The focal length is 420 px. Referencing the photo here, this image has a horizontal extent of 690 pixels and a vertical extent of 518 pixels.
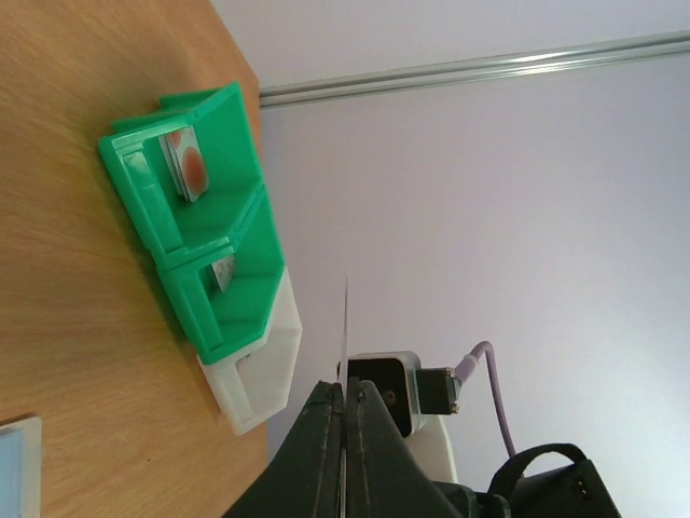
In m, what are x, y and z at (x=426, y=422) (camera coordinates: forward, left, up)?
(0.223, -0.045, -0.088)

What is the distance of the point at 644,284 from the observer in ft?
2.176

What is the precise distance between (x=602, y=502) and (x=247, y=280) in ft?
1.386

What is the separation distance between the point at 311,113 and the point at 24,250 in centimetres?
61.8

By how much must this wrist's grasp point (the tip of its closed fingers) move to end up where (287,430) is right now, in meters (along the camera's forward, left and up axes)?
(0.601, 0.091, -0.254)

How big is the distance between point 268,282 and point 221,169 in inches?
5.82

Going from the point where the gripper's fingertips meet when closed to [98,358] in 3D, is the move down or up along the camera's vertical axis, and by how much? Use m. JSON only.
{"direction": "down", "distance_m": 0.045}

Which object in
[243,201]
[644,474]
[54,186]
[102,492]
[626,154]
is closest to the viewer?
[54,186]

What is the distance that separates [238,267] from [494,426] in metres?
0.467

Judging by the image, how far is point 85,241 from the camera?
319 mm

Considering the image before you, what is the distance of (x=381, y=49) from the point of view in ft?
2.318

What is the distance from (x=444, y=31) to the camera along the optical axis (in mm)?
670

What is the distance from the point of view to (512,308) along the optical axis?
69.1 cm

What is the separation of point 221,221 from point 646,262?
0.657 meters

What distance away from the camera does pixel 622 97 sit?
720mm

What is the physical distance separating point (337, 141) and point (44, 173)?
1.834ft

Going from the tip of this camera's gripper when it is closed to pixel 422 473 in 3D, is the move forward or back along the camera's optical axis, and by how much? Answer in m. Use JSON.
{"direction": "back", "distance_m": 0.037}

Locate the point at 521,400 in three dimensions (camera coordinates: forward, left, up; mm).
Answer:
(663, -284, -229)

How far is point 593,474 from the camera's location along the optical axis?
0.232 m

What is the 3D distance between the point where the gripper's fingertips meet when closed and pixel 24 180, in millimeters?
282

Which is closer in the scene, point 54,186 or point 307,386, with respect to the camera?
point 54,186

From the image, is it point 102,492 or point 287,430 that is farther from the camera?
point 287,430

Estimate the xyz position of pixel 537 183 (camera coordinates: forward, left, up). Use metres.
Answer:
(0.718, -0.335, 0.123)

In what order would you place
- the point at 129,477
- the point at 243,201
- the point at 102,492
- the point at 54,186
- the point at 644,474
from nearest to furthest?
the point at 54,186, the point at 102,492, the point at 129,477, the point at 243,201, the point at 644,474

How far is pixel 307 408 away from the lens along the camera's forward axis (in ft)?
0.259

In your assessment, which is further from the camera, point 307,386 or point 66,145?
point 307,386

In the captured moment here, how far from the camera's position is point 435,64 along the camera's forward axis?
29.63 inches
